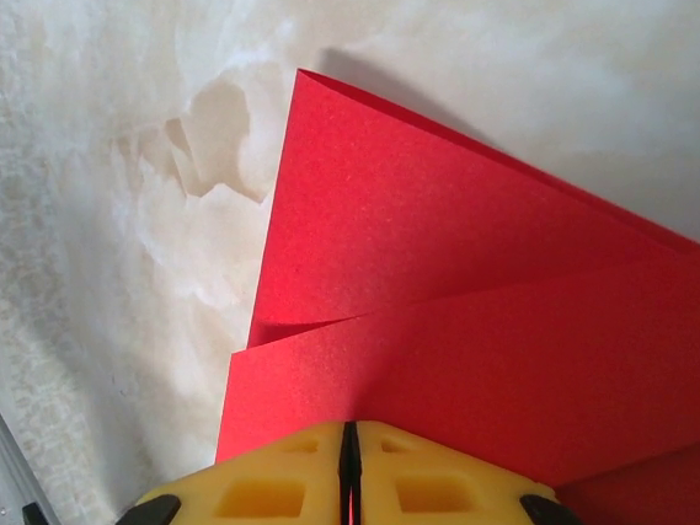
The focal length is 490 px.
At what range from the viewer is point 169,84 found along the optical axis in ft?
0.416

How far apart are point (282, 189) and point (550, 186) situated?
5.3 centimetres

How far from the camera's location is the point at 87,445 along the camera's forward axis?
0.835ft

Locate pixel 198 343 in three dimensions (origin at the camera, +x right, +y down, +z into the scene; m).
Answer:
(-0.044, 0.024, 0.141)

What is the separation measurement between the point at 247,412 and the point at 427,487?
0.200 ft

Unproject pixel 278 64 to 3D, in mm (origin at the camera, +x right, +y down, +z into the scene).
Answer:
(-14, -39, 95)

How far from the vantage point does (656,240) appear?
2.10 inches

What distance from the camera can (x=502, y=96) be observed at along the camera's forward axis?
0.064 m

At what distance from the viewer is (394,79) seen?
76mm

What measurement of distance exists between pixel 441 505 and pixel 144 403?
0.146 m

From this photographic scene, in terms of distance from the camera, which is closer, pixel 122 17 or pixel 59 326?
pixel 122 17

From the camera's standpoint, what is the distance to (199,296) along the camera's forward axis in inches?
5.33

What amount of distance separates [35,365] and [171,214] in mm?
252

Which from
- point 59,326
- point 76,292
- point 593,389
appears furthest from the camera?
point 59,326

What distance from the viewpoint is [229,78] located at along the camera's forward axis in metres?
0.107

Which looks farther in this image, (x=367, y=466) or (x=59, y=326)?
(x=59, y=326)

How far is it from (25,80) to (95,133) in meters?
0.086

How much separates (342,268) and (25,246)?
267mm

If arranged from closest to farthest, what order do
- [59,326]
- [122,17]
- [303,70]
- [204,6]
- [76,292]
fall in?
[303,70] < [204,6] < [122,17] < [76,292] < [59,326]

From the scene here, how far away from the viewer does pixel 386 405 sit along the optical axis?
3.34 inches

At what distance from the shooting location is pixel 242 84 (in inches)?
4.11

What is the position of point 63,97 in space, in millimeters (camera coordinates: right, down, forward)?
(-112, -65, 188)

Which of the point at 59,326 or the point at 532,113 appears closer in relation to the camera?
the point at 532,113
